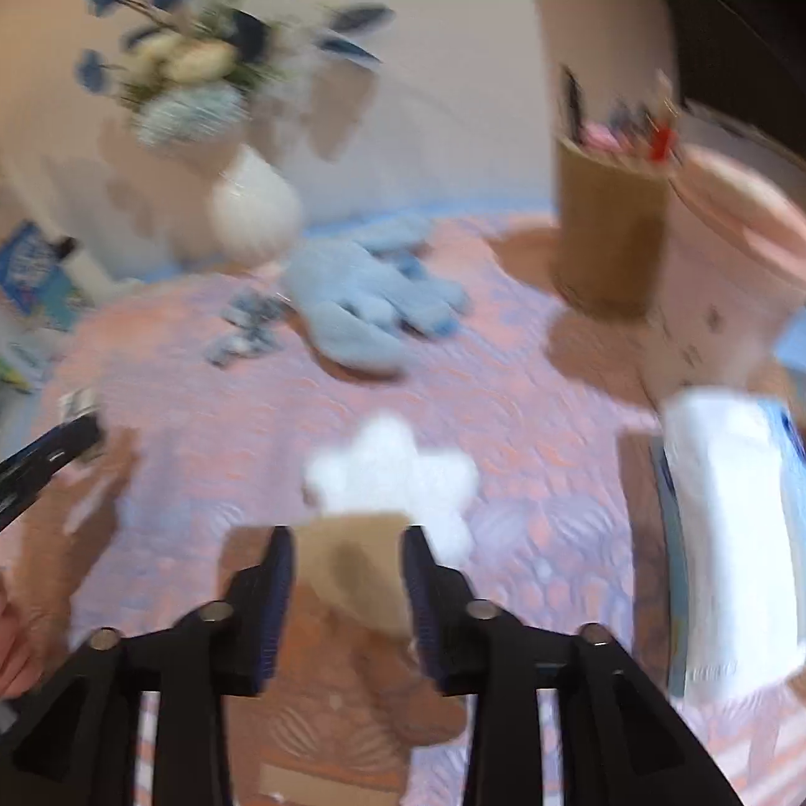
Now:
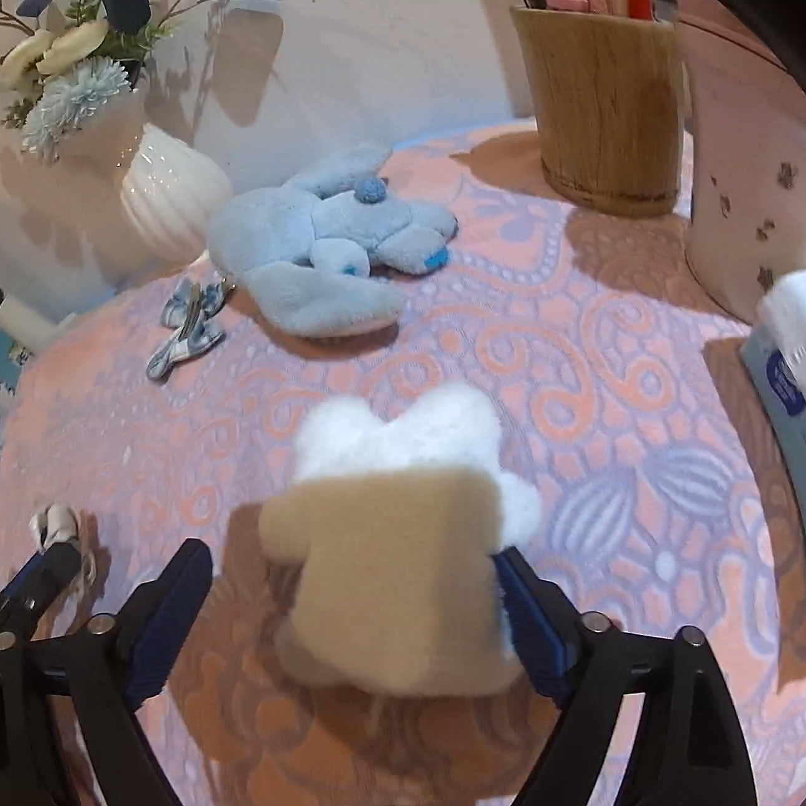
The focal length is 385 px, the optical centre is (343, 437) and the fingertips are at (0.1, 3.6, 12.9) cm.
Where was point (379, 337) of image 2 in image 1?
[388, 376]
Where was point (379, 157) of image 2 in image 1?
[426, 231]
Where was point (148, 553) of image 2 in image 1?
[187, 491]
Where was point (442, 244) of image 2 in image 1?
[454, 319]
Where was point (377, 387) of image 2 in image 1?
[380, 411]
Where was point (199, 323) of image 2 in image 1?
[255, 326]
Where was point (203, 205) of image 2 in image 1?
[280, 232]
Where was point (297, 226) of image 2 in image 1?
[352, 279]
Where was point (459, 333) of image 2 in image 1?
[445, 387]
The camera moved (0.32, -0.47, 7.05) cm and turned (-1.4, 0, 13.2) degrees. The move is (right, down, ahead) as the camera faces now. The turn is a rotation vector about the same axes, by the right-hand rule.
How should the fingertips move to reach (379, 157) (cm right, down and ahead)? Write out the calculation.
Match in image 1: (426, 231)
Lens distortion: too large to triangulate
Depth by eye ≈ 19.1 cm
Right of the camera ≈ 2.2 cm
Down from the camera ≈ -17.4 cm
Offset = (right, down, depth) − fingertips = (2.2, -17.4, 19.1) − (0.1, 3.6, 12.9) = (2.1, -21.0, 6.2) cm
Between the fingers? no
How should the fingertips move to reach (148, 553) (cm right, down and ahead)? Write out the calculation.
Match in image 1: (187, 491)
Lens distortion: too large to triangulate
Depth by eye ≈ 16.9 cm
Right of the camera ≈ -9.8 cm
Down from the camera ≈ 5.8 cm
Offset = (right, down, depth) − fingertips = (-9.8, 5.8, 16.9) − (0.1, 3.6, 12.9) = (-9.9, 2.2, 4.0) cm
Between the fingers? no
